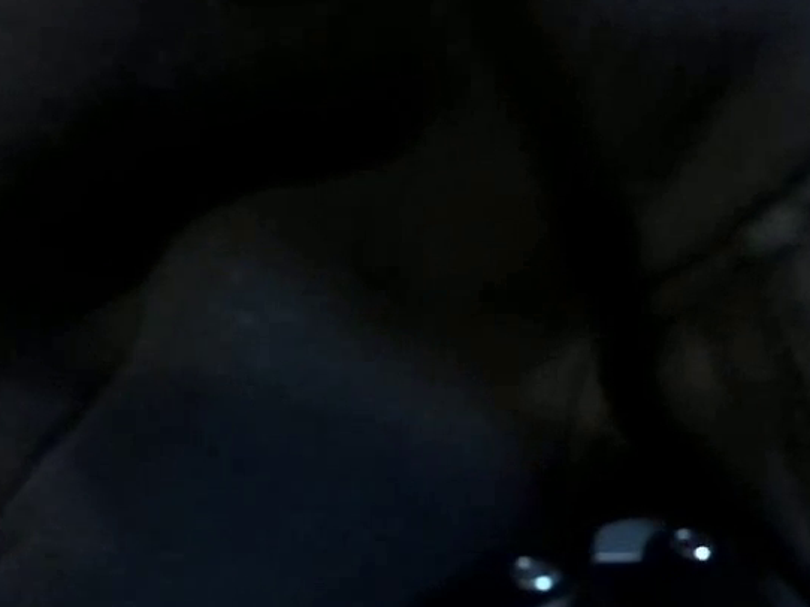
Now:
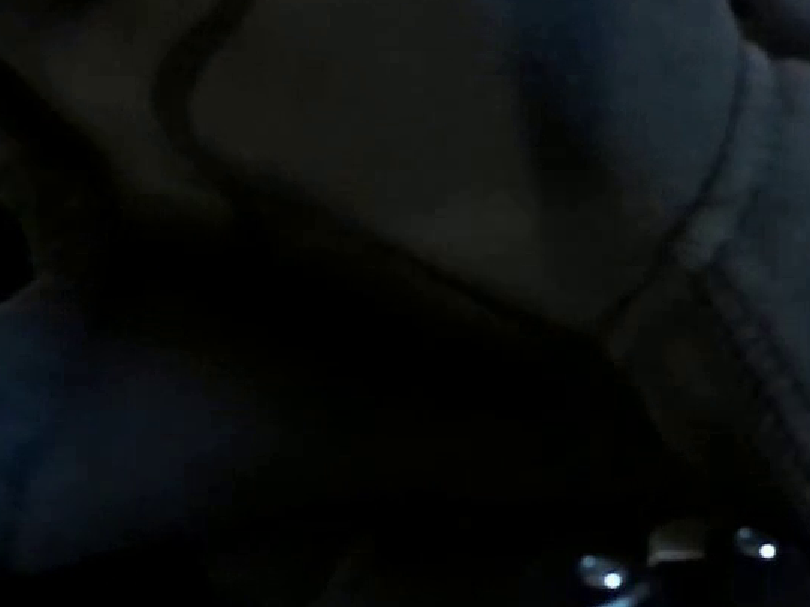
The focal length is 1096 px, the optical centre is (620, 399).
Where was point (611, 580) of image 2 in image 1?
on the gripper
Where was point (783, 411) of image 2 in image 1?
moved
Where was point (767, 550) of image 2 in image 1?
on the gripper
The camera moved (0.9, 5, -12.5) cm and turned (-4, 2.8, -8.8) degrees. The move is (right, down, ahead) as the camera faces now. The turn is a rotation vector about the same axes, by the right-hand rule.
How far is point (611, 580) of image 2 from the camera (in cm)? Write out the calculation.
Match in image 1: it moves with the camera, so can't triangulate
Depth ~ 12.1 cm
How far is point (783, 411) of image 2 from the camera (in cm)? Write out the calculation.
Match in image 1: it moved, so can't triangulate
Depth ~ 12.6 cm
